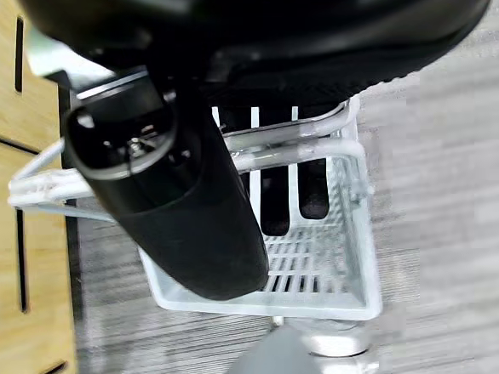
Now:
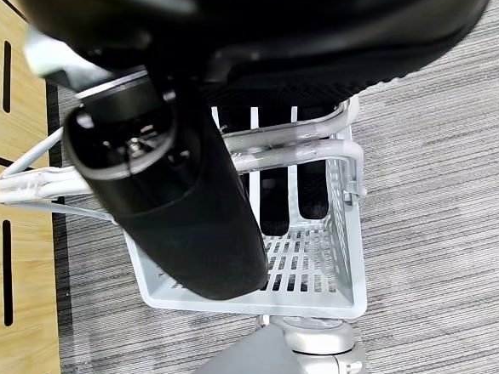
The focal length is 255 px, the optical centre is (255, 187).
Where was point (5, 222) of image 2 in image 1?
[19, 211]
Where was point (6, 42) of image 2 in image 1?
[19, 20]
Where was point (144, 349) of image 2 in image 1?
[155, 336]
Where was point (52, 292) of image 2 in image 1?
[65, 280]
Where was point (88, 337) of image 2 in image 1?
[100, 322]
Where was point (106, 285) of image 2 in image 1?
[116, 272]
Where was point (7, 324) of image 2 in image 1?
[22, 311]
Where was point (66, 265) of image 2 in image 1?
[78, 251]
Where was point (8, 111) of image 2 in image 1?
[19, 91]
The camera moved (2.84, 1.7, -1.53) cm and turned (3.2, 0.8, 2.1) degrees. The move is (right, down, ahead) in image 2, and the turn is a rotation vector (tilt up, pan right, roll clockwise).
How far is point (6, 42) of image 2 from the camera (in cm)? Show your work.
Match in image 1: (19, 20)
Lens distortion: small
Without the rotation = (19, 20) rotated by (-3.2, -0.8, -2.1) degrees = (15, 46)
Parallax in x = 15 - 6 = 9 px, too small to triangulate
Estimated depth ≈ 60.3 cm
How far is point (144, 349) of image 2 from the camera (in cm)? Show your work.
Match in image 1: (155, 336)
Lens distortion: small
Without the rotation = (155, 336) rotated by (-3.2, -0.8, -2.1) degrees = (153, 361)
Parallax in y = 361 - 349 = 12 px
Pixels from centre = 361 - 187 = 174 px
Depth = (focal length × move down - pixels from centre × move ahead) / parallax = (255 × 1.7 - 174 × (-1.53)) / 12 = (433.5 - (-266.22)) / 12 = 699.72 / 12 = 58.3 cm
